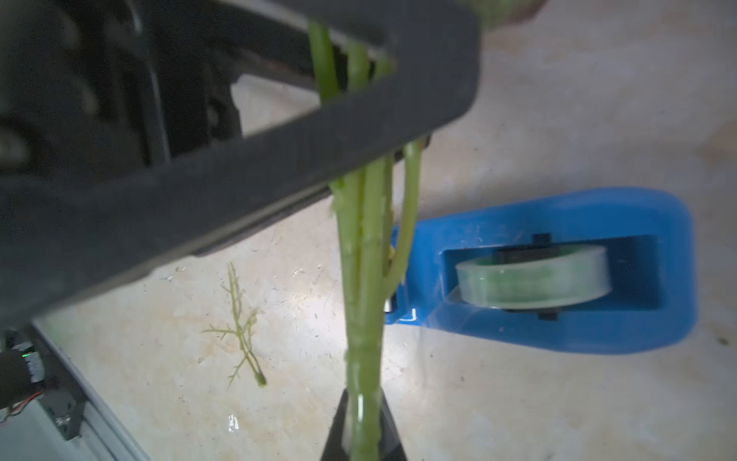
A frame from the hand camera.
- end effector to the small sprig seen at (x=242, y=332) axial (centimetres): 9.7
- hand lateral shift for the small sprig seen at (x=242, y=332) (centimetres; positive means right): -10.3
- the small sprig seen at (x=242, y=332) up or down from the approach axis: down
